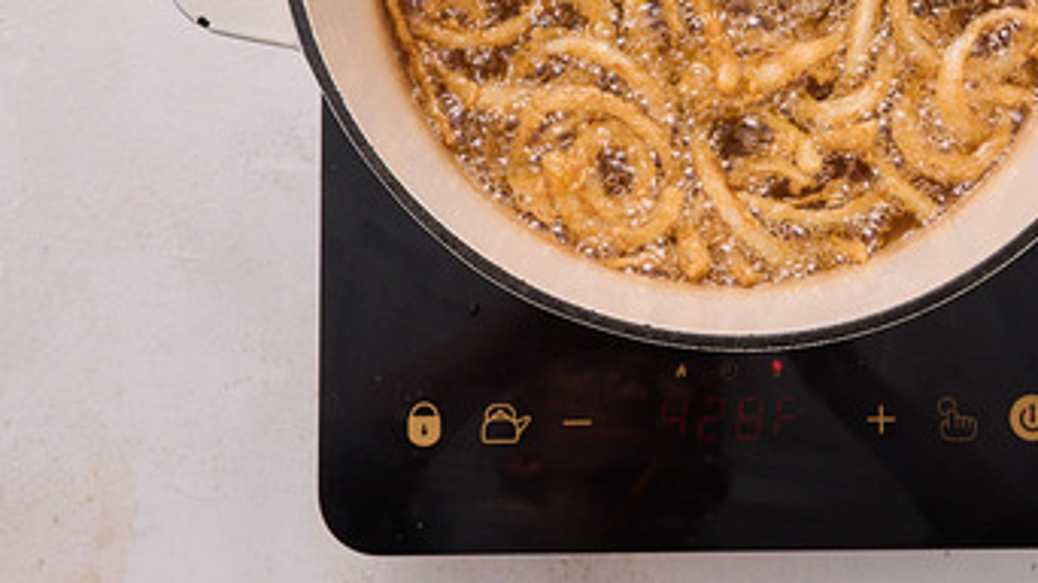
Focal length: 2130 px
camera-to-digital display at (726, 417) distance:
70.8 cm
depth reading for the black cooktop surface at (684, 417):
70.7 cm
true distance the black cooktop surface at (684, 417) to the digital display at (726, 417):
1.4 cm
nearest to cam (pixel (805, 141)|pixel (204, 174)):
pixel (805, 141)
